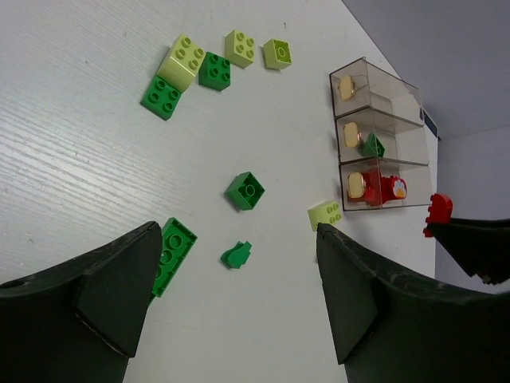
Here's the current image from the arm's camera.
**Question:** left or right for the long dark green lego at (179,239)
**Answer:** left

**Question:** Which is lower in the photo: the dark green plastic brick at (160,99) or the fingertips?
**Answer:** the fingertips

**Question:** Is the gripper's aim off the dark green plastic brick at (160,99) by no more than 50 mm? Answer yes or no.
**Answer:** no

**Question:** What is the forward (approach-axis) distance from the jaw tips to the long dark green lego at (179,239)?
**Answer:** roughly 68 mm

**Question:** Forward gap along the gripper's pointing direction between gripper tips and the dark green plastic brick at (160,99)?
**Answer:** roughly 189 mm

